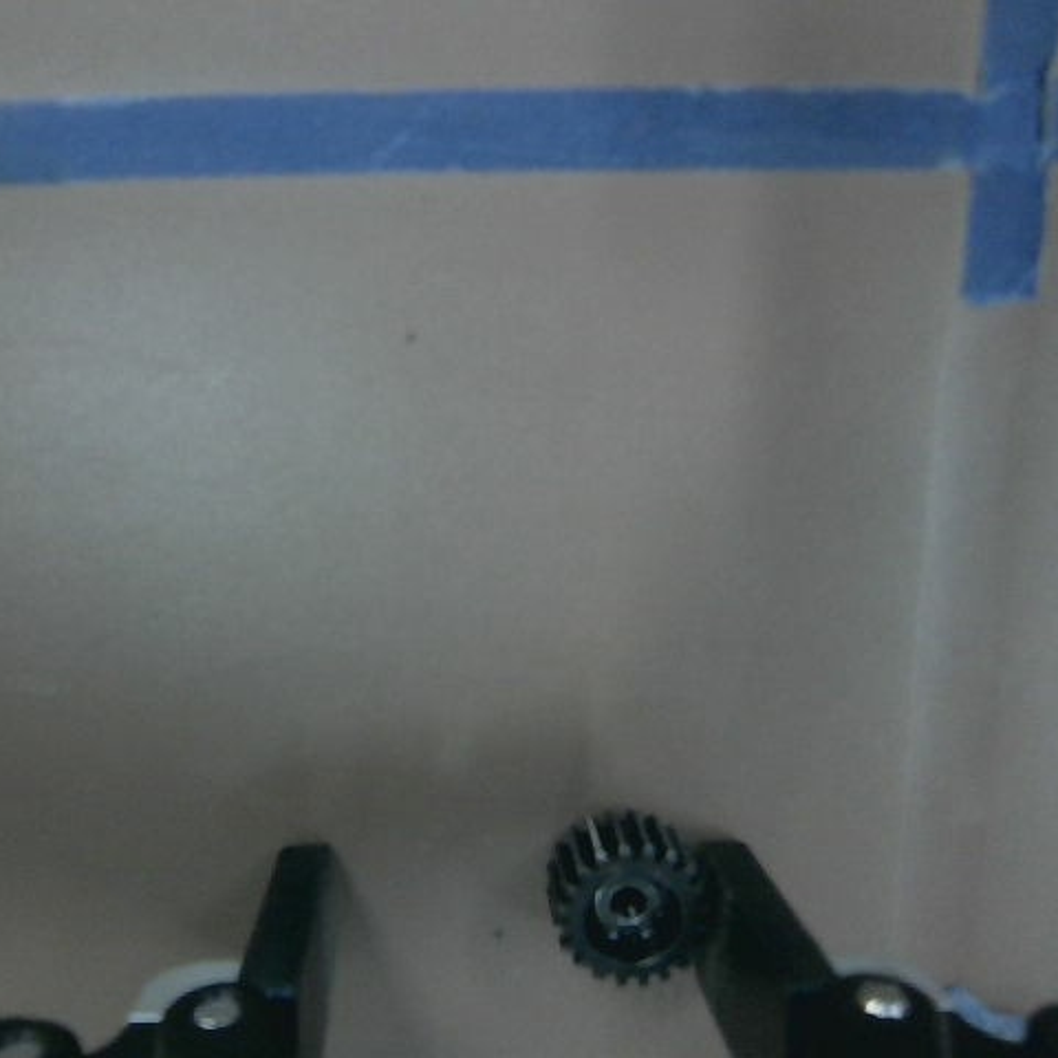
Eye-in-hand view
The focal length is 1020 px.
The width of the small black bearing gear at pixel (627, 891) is 2.2 centimetres.
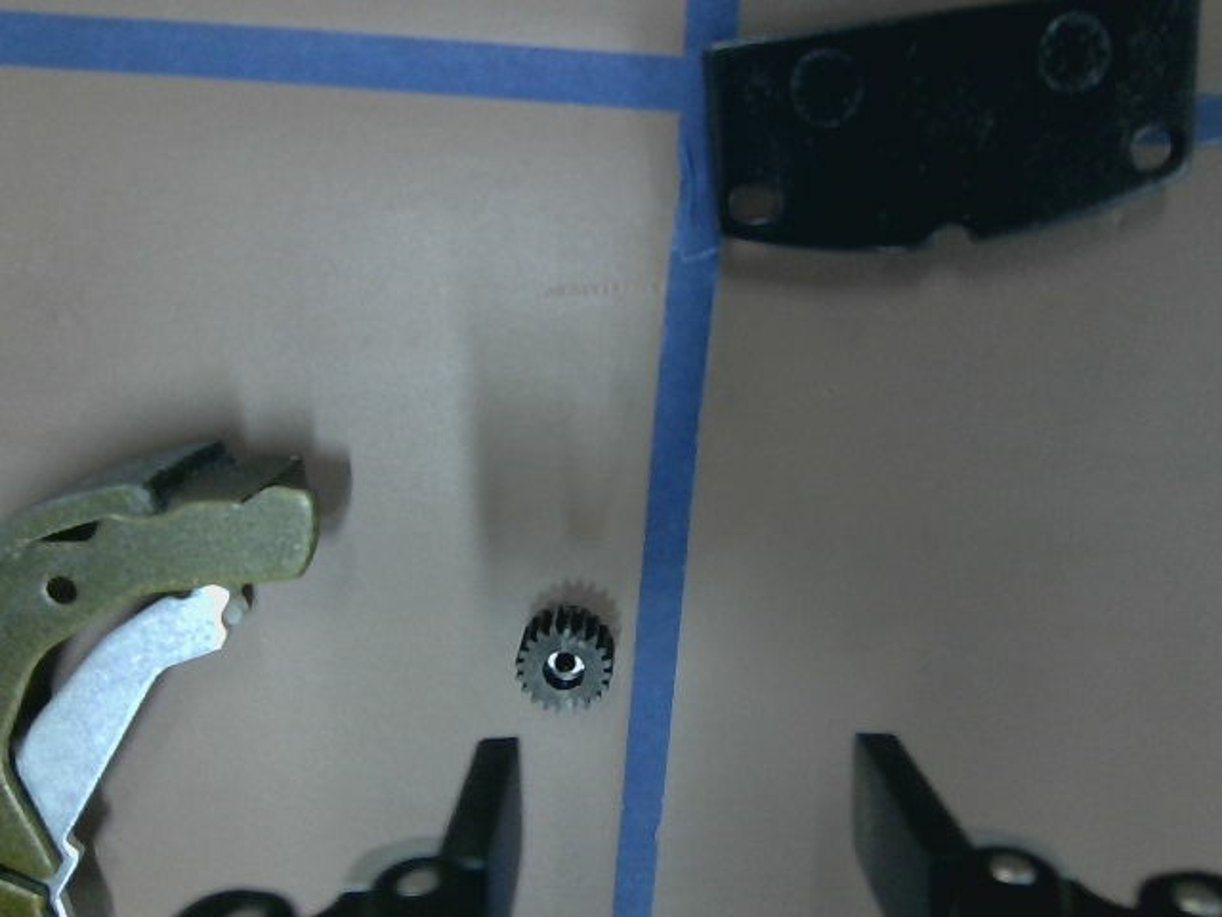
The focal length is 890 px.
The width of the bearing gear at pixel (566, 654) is 2.2 centimetres.
